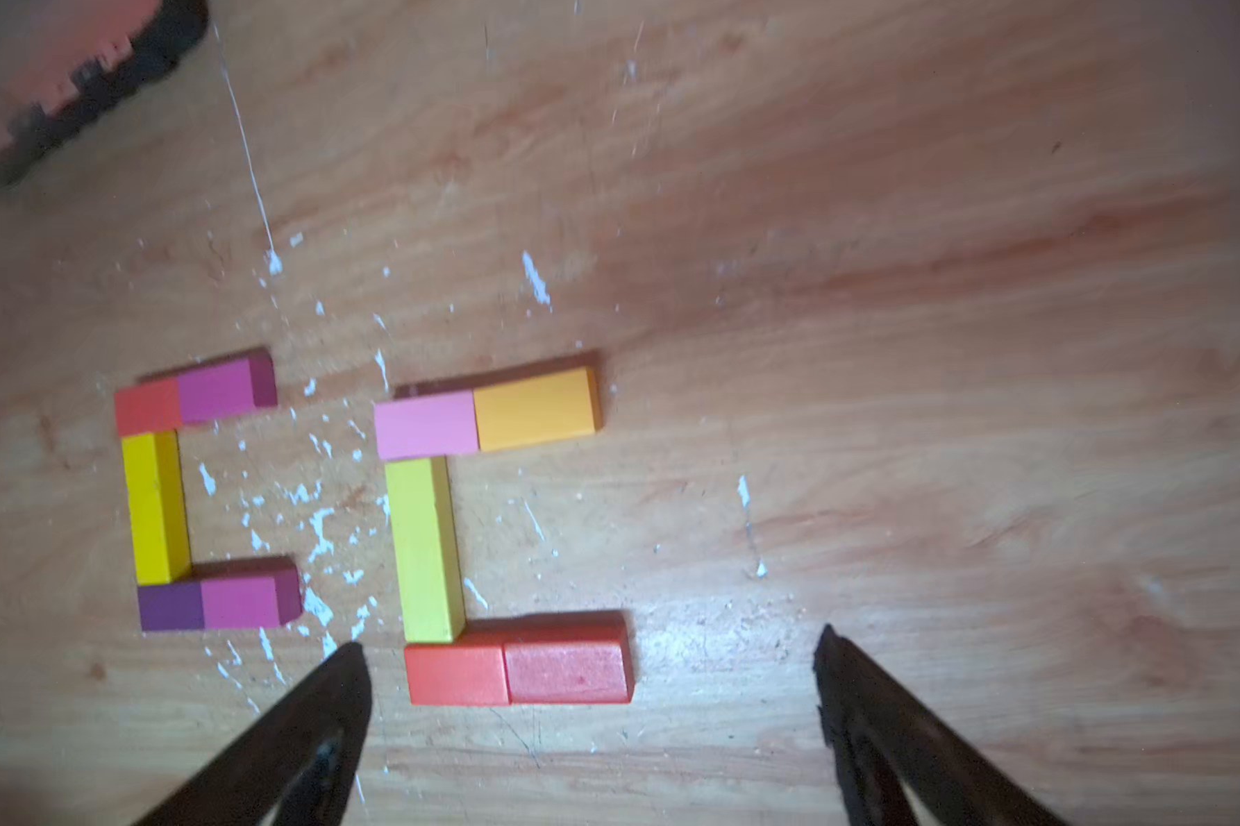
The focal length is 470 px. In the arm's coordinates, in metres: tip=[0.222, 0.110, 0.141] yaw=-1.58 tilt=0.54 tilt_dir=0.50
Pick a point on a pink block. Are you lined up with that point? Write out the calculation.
Pink block: pixel (429, 425)
Where the gripper would land: (678, 517)
Error right in the image ≈ -0.126 m
Error up in the image ≈ 0.040 m
Image right, in the arm's axes = (cos(yaw), sin(yaw)) = (cos(-1.58), sin(-1.58)) = (-0.009, -1.000)
Image up, in the arm's axes = (-sin(yaw), cos(yaw)) = (1.000, -0.009)
Move = error right × image right + error up × image up = -0.126 × (-0.009, -1.000) + 0.040 × (1.000, -0.009) = (0.041, 0.126) m
Target = tip + move = (0.222, 0.110) + (0.041, 0.126) = (0.263, 0.236) m
Length of the move = √(0.041² + 0.126²) = 0.133 m
Lined up (within 0.02 m)? 0.133 ≥ 0.02, so no
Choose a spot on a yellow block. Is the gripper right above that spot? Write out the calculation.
Yellow block: pixel (415, 480)
Where the gripper would land: (678, 517)
Error right in the image ≈ -0.137 m
Error up in the image ≈ 0.012 m
Image right, in the arm's axes = (cos(yaw), sin(yaw)) = (cos(-1.58), sin(-1.58)) = (-0.009, -1.000)
Image up, in the arm's axes = (-sin(yaw), cos(yaw)) = (1.000, -0.009)
Move = error right × image right + error up × image up = -0.137 × (-0.009, -1.000) + 0.012 × (1.000, -0.009) = (0.013, 0.137) m
Target = tip + move = (0.222, 0.110) + (0.013, 0.137) = (0.235, 0.247) m
Length of the move = √(0.013² + 0.137²) = 0.138 m
Lined up (within 0.02 m)? 0.138 ≥ 0.02, so no
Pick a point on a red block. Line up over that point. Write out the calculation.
Red block: pixel (457, 674)
Where the gripper would land: (678, 517)
Error right in the image ≈ -0.110 m
Error up in the image ≈ -0.080 m
Image right, in the arm's axes = (cos(yaw), sin(yaw)) = (cos(-1.58), sin(-1.58)) = (-0.009, -1.000)
Image up, in the arm's axes = (-sin(yaw), cos(yaw)) = (1.000, -0.009)
Move = error right × image right + error up × image up = -0.110 × (-0.009, -1.000) + (-0.080) × (1.000, -0.009) = (-0.079, 0.111) m
Target = tip + move = (0.222, 0.110) + (-0.079, 0.111) = (0.143, 0.221) m
Length of the move = √((-0.079)² + 0.111²) = 0.136 m
Lined up already (within 0.02 m)? 0.136 ≥ 0.02, so no
